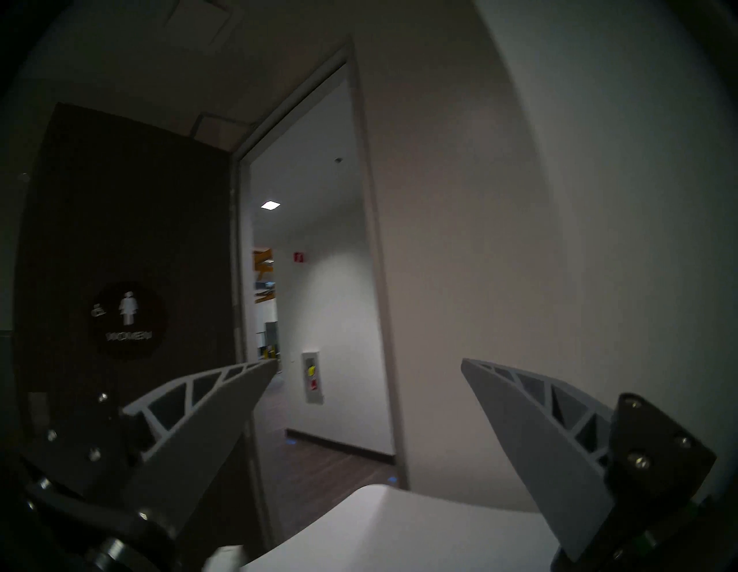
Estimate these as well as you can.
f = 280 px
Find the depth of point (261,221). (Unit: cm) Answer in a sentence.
The distance from the camera to point (261,221) is 292.4 cm.
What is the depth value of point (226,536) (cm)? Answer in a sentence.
Relative to the camera, point (226,536) sits at a depth of 97.9 cm.
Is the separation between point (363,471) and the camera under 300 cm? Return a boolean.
True
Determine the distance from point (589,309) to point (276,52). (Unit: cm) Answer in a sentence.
The segment joining point (589,309) and point (276,52) has a length of 137.9 cm.
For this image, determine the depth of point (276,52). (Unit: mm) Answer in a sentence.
Seen from the camera, point (276,52) lies at a depth of 1003 mm.
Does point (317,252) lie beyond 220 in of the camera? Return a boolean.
False
